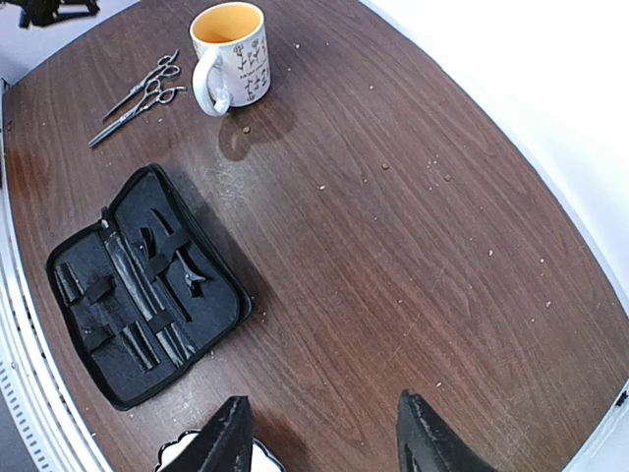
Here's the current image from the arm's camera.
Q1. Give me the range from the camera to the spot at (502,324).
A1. 0.35 meters

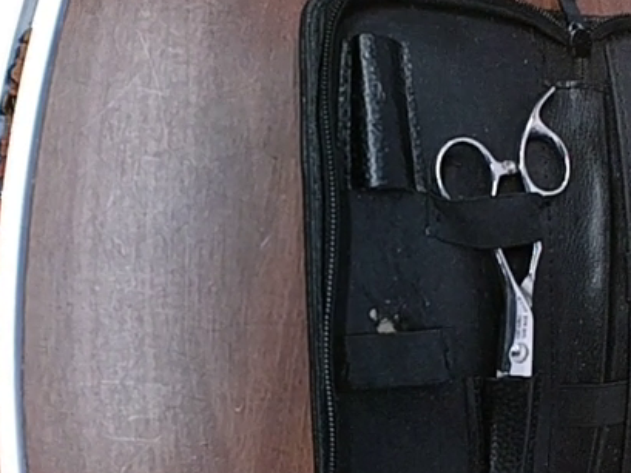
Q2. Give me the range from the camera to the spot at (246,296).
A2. 0.18 meters

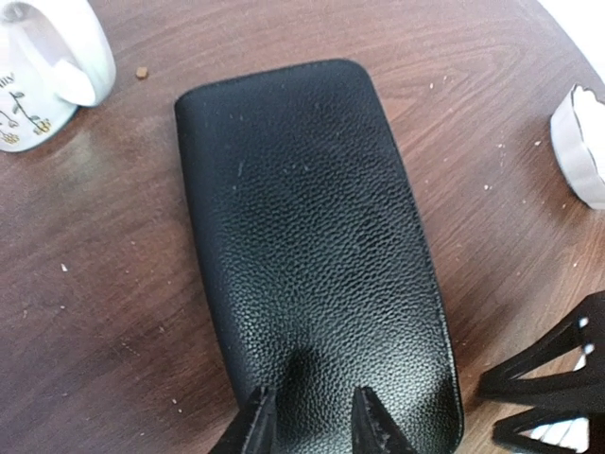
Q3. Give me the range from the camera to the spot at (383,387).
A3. 0.12 meters

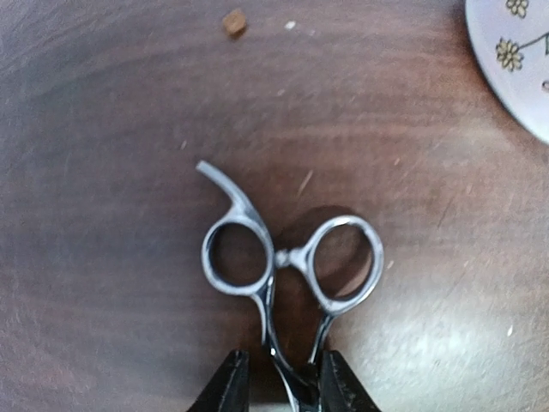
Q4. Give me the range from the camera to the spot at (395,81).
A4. 0.09 meters

